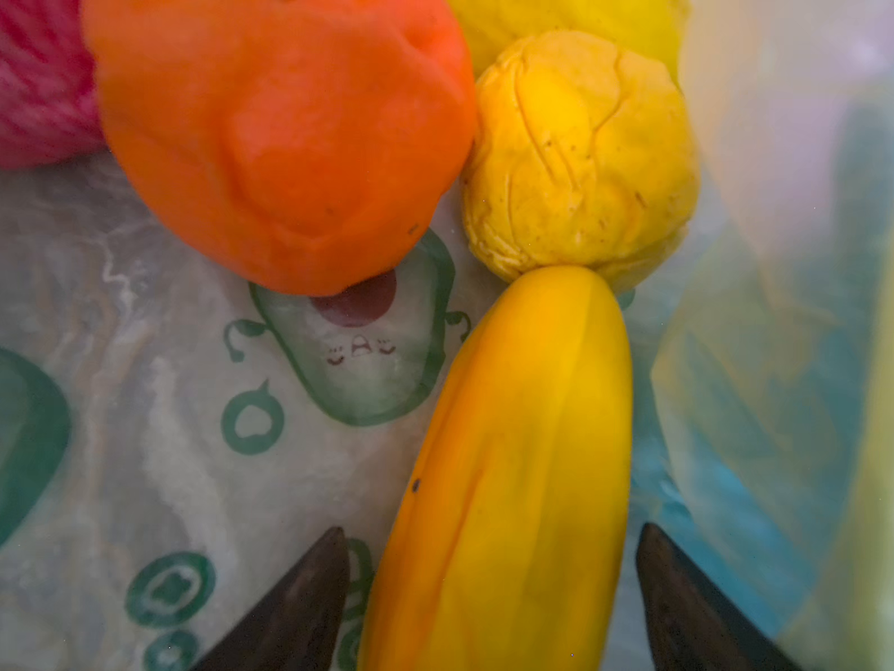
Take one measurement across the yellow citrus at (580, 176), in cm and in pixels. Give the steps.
True size ~ 5.6 cm
Endpoints: (572, 265), (594, 35)
Size in pixels = sqrt((594 - 572)**2 + (265 - 35)**2) = 231 px
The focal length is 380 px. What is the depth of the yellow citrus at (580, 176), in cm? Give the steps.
Depth = focal length * true size / size in pixels = 380 * 5.6 / 231 = 9.2 cm
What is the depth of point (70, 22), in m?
0.074
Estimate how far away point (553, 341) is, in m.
0.081
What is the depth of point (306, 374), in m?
0.109
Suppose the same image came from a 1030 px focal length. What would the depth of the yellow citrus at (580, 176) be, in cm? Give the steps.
Depth = focal length * true size / size in pixels = 1030 * 5.6 / 231 = 25.0 cm
